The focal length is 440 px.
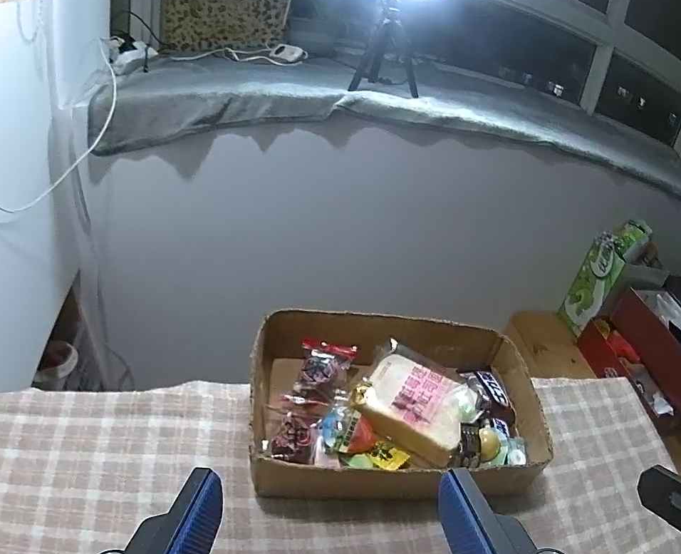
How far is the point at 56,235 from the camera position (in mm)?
637

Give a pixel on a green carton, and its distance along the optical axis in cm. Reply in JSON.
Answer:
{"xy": [602, 281], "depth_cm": 89.9}

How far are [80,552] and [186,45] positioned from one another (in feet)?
4.11

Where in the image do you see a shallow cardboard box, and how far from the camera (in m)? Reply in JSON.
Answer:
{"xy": [397, 483], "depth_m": 0.311}

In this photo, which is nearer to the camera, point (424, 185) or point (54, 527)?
point (54, 527)

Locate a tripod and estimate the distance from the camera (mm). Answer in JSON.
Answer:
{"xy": [388, 33], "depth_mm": 728}

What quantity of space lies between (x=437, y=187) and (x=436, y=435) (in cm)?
54.4

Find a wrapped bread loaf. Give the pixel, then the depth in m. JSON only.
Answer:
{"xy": [410, 404], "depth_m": 0.377}

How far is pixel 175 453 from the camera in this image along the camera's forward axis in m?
0.34

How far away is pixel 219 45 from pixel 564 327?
3.984 feet

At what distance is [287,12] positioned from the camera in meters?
1.12

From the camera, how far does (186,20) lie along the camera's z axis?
1.06 m

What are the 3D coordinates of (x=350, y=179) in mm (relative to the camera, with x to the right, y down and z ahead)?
(18, -173, 762)

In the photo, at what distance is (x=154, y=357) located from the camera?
3.020 feet

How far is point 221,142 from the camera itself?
0.68 meters

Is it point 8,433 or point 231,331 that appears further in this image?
point 231,331

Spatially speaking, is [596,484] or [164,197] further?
[164,197]

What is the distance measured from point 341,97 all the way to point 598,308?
73.7 cm

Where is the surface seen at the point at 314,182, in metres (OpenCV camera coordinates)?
(-0.044, -0.166, 0.754)

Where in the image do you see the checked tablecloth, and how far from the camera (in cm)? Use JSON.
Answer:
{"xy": [90, 458], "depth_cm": 32.1}

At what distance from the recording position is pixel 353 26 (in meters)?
1.20

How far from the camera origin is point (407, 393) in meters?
0.38

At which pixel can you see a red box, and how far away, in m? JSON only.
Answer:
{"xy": [659, 358], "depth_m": 0.764}
